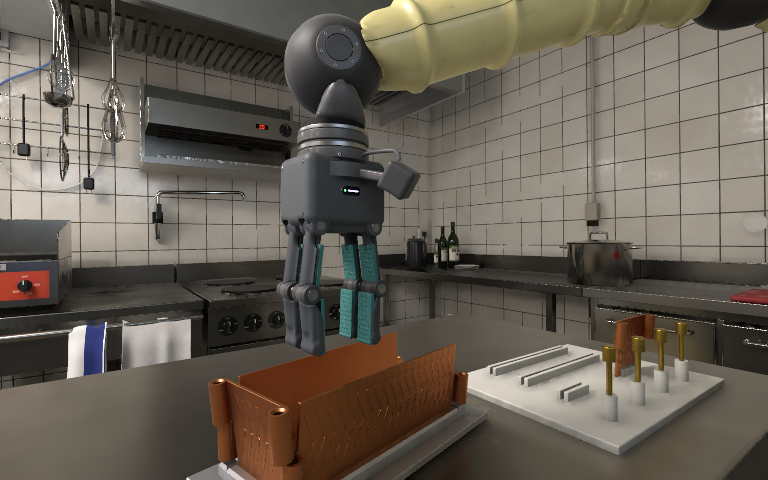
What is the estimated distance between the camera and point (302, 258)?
1.055 ft

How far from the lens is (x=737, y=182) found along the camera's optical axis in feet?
5.695

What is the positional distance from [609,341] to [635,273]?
2.028 feet

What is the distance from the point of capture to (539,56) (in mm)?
2526

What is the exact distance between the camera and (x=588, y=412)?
18.33 inches

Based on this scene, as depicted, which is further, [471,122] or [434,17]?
[471,122]

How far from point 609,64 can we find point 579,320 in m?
1.451

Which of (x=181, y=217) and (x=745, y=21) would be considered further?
(x=181, y=217)

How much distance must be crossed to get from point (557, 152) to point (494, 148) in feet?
1.630

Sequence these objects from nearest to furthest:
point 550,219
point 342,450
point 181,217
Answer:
point 342,450
point 181,217
point 550,219

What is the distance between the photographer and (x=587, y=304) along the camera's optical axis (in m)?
2.286

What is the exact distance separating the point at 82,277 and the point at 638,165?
9.554 feet

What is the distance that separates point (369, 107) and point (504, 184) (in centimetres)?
117.5

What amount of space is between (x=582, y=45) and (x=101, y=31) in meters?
2.556

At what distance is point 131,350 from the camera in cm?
132.5

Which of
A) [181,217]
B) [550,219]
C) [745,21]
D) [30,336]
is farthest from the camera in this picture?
[550,219]

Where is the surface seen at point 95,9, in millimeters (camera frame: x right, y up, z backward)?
(-1428, 1141, -1954)

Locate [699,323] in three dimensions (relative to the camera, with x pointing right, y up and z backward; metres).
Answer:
(1.104, -0.292, -1.382)

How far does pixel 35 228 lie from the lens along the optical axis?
1719 mm

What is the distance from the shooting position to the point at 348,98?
323 mm

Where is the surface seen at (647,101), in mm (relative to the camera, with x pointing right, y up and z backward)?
(1350, 709, -2022)

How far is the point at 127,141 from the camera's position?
2.140 meters
